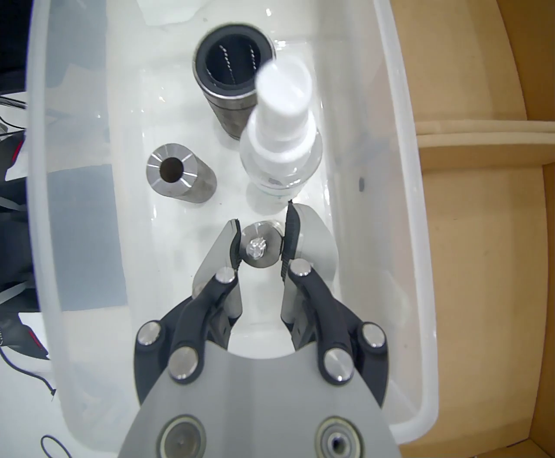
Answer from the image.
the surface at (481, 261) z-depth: 18.1 centimetres
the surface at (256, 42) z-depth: 12.0 centimetres
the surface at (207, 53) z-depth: 12.4 centimetres
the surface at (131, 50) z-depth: 18.0 centimetres
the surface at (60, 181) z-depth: 11.2 centimetres
